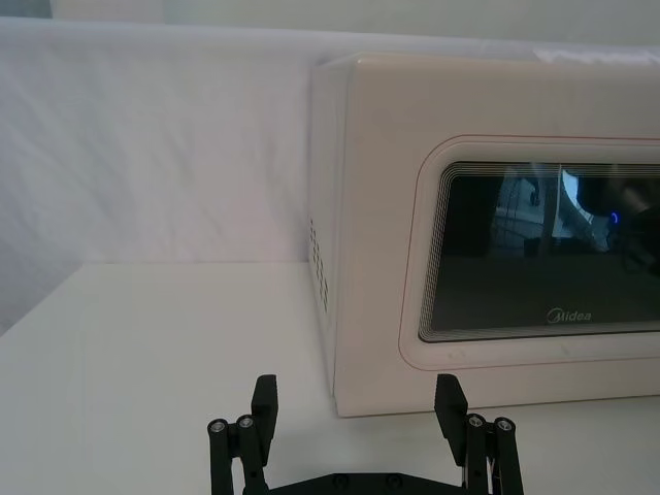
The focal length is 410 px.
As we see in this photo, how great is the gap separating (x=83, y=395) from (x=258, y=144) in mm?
330

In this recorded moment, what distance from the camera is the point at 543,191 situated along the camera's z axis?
0.812ft

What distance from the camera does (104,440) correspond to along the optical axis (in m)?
0.297

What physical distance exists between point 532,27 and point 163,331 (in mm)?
667

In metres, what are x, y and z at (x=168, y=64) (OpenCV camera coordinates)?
(-0.190, -0.212, 0.469)

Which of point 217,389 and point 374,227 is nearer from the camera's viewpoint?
point 374,227

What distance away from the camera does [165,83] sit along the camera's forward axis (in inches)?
18.77

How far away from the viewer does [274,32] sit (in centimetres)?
47.3

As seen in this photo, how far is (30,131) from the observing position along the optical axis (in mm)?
485

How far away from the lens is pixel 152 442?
298mm

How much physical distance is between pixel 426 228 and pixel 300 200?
0.324 metres

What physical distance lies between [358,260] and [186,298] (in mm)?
302

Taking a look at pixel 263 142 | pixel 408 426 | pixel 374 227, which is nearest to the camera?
pixel 374 227

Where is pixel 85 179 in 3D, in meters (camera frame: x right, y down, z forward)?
(-0.315, -0.086, 0.515)

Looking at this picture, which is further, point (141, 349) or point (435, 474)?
point (141, 349)

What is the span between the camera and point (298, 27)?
56.4cm

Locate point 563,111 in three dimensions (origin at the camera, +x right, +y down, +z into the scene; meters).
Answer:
(0.127, -0.075, 0.223)

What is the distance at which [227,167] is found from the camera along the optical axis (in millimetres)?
525

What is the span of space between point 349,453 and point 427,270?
0.148 meters

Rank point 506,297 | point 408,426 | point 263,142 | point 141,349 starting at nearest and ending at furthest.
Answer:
1. point 506,297
2. point 408,426
3. point 141,349
4. point 263,142

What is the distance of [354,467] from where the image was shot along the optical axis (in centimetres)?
28.5

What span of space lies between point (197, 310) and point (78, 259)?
0.738 ft

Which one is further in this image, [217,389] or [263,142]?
[263,142]
